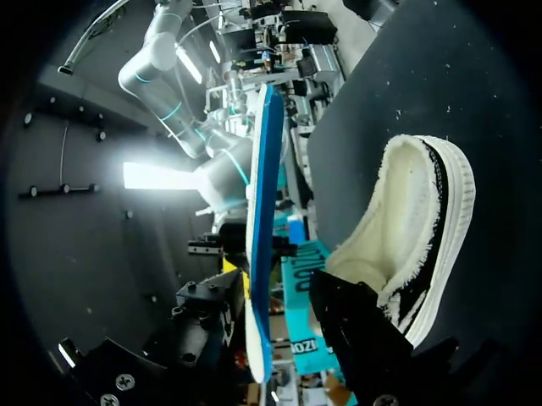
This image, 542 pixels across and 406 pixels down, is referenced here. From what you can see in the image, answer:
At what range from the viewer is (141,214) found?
7.416 feet

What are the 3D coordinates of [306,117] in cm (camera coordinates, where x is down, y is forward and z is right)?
(-161.3, 287.4, 55.7)

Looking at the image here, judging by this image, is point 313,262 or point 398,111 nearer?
point 398,111

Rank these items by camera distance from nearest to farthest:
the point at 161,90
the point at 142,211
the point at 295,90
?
the point at 161,90, the point at 295,90, the point at 142,211

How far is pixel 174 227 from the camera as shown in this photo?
314.8 cm

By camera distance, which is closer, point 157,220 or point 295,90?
point 295,90

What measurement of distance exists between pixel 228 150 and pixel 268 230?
0.32 m

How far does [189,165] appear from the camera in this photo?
12.103 feet

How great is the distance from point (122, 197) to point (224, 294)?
2.81 meters

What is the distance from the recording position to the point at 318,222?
2.203 ft

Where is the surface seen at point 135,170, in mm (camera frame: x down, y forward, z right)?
(-428, 1566, -1609)

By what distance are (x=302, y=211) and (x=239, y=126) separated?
4.599 feet

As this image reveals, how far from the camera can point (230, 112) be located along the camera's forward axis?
1583mm

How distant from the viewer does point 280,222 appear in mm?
2020

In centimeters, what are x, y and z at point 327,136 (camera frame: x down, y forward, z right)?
(-17.6, 40.6, 12.7)

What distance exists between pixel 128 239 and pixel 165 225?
97.2 centimetres

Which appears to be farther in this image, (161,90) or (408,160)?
(161,90)

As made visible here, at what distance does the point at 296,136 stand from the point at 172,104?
3.162 feet

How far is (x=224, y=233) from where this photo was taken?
212mm

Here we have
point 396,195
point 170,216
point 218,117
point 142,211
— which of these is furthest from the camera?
point 170,216

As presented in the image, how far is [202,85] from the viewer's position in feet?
12.12

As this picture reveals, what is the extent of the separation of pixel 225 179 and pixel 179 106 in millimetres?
395

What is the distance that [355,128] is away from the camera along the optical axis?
0.25 metres
